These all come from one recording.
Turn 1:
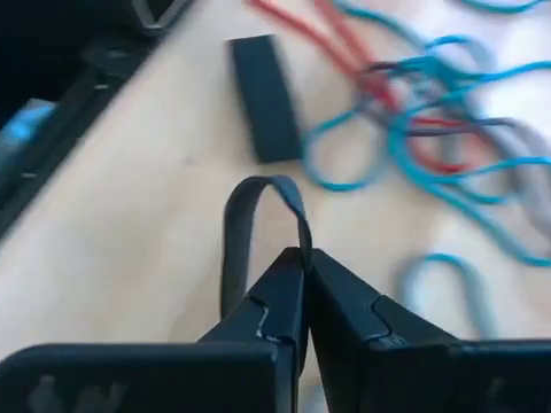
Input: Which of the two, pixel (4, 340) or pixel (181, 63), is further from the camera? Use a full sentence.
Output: For pixel (4, 340) versus pixel (181, 63), the deeper object is pixel (181, 63).
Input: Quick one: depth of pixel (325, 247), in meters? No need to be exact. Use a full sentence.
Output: The estimated depth of pixel (325, 247) from the camera is 0.14 m.
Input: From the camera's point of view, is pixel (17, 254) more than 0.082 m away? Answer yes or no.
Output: yes
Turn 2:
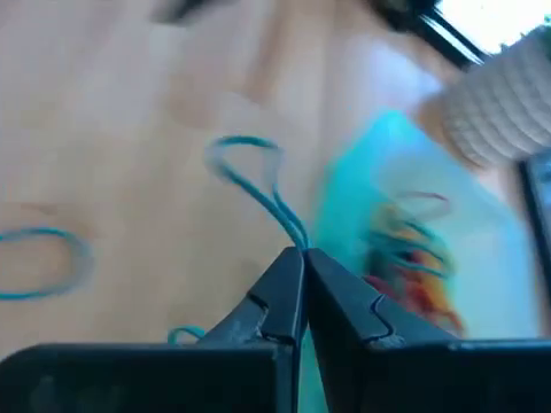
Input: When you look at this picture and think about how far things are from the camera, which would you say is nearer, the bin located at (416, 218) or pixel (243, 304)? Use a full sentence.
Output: The nearer to the camera, of the bin located at (416, 218) and pixel (243, 304), is pixel (243, 304).
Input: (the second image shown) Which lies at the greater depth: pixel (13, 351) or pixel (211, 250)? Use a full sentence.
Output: Depth comparison of pixel (13, 351) and pixel (211, 250): the farther is pixel (211, 250).
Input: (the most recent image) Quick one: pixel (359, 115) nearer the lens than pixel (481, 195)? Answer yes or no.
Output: no
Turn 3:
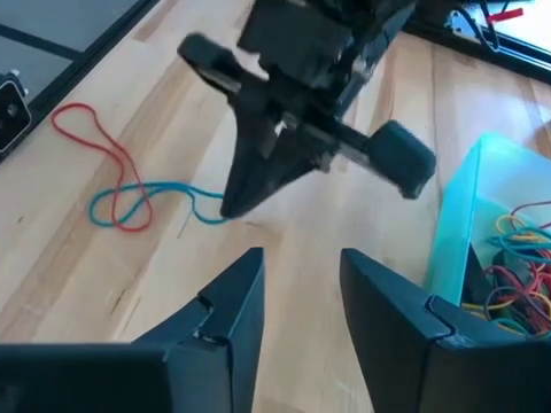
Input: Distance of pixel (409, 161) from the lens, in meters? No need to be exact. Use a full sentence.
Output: The distance between the camera and pixel (409, 161) comes out to 0.21 m.
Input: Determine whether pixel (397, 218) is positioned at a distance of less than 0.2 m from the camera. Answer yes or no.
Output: no
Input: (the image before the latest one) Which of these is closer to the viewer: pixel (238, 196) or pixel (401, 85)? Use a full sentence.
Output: Weighing pixel (238, 196) against pixel (401, 85) for camera distance, the nearer is pixel (238, 196).
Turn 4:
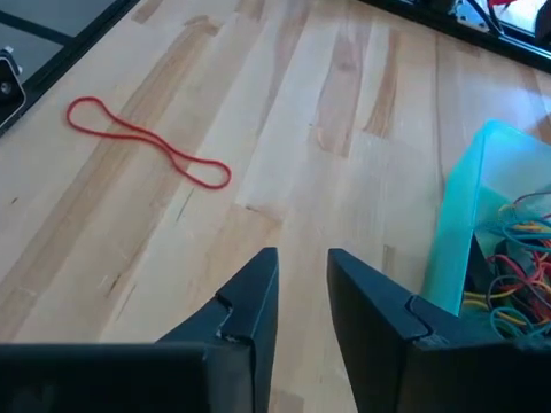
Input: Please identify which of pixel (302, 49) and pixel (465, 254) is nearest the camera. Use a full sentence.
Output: Between pixel (465, 254) and pixel (302, 49), the nearer to the camera turns out to be pixel (465, 254).
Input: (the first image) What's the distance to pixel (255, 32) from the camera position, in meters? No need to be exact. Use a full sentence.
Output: Pixel (255, 32) has a depth from the camera of 0.17 m.
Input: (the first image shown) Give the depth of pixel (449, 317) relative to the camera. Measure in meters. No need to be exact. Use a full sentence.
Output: From the lens, pixel (449, 317) is about 0.13 m away.
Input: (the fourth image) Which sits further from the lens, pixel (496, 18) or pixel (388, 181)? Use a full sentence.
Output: Between pixel (388, 181) and pixel (496, 18), the one lying at greater depth is pixel (496, 18).
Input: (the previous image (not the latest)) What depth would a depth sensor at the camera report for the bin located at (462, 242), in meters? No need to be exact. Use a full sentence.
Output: The depth of the bin located at (462, 242) is 0.27 m.
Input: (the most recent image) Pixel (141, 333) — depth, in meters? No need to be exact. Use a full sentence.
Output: The estimated depth of pixel (141, 333) from the camera is 0.23 m.
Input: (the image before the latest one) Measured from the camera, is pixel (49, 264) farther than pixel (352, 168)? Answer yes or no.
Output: no
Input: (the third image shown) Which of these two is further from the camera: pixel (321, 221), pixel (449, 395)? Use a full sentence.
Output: When pixel (321, 221) and pixel (449, 395) are compared by camera distance, the farther is pixel (321, 221).
